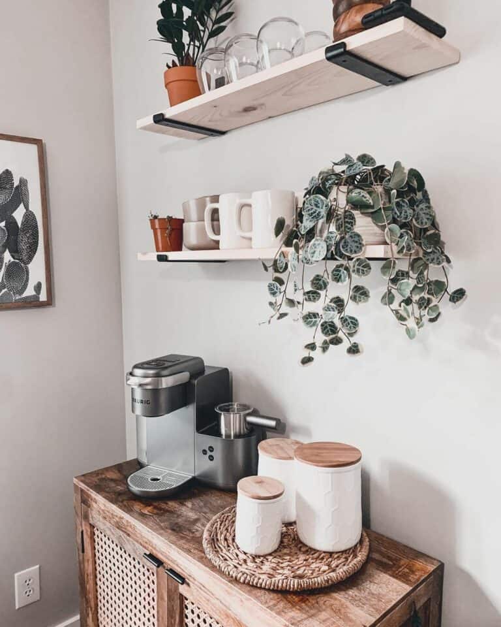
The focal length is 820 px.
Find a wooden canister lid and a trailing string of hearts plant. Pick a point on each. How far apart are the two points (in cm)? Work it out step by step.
Wooden canister lid: at (327, 454), depth ≈ 156.6 cm
Trailing string of hearts plant: at (348, 247), depth ≈ 138.4 cm
Offset in the image plane ≈ 38.3 cm
Depth offset = 156.6 − 138.4 = 18.2 cm
Distance = √(offset in the image plane² + depth offset²) = √(38.3² + 18.2²) = 42.4 cm
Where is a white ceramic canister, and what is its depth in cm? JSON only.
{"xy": [328, 496], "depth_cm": 152.0}
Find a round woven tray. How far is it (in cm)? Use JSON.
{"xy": [281, 561], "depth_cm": 150.2}
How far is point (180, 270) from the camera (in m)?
2.12
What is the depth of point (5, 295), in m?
2.09
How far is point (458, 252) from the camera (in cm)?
149.2
